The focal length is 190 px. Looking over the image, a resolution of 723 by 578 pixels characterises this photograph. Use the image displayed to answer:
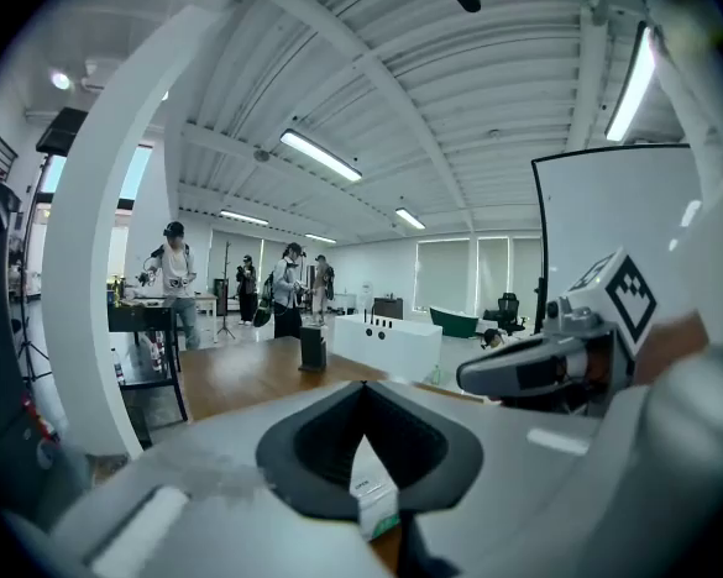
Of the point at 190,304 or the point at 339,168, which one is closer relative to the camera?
the point at 190,304

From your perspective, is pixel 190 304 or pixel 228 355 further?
pixel 190 304

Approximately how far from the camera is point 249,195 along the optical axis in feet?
10.815

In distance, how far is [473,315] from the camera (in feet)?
13.172

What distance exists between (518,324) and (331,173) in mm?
4643

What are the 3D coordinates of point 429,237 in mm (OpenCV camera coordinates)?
(1656, -1244, 4307)

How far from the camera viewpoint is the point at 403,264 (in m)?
4.503

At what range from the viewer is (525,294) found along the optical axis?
342.8 cm

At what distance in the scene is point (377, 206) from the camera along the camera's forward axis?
3.697m

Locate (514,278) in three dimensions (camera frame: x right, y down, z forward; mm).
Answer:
(3468, -224, 3554)

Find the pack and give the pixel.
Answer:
(375,506)

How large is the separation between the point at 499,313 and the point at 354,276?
3658 millimetres

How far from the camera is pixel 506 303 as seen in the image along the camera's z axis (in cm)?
347.2

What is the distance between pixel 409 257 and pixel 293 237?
304.1cm

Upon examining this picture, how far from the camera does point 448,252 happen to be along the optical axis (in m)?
4.195

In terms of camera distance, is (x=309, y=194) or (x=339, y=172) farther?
(x=309, y=194)

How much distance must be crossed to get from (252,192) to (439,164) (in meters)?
3.420

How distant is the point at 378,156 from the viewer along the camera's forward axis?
218.6cm
